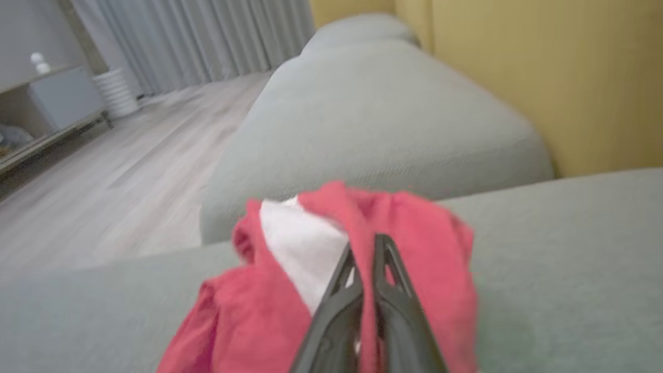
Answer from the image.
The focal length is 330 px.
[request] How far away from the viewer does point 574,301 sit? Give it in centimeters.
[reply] It's roughly 17.7 cm from the lens.
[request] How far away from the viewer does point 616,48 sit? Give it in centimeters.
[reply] It's roughly 34.9 cm from the lens.
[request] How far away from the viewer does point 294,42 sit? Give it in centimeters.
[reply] It's roughly 333.8 cm from the lens.
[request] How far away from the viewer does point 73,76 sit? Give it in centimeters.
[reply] It's roughly 246.5 cm from the lens.
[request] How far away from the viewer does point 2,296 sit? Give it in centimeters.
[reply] It's roughly 36.5 cm from the lens.
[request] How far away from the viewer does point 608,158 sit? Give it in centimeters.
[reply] It's roughly 39.4 cm from the lens.
